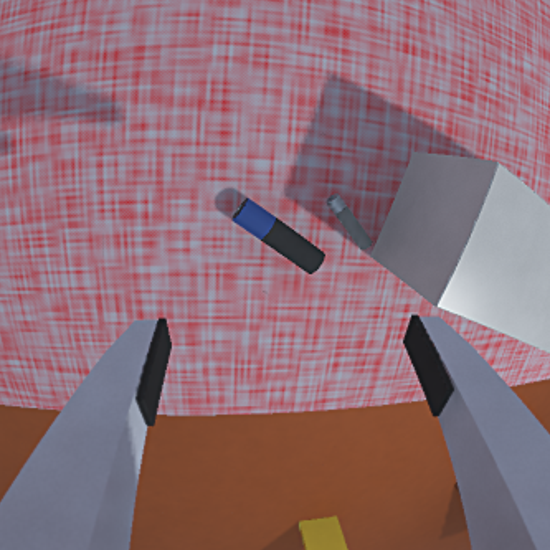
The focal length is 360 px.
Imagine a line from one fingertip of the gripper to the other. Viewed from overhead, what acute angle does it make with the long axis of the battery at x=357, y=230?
50 deg.

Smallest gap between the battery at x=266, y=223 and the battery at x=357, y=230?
2 centimeters.

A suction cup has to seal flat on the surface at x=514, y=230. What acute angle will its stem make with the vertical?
0 deg.

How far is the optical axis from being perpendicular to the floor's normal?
68 deg.

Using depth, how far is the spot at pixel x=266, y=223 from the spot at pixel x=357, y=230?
6 centimeters.

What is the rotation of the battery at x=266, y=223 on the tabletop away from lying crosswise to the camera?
37 deg.

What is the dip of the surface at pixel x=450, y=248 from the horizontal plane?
90 deg.

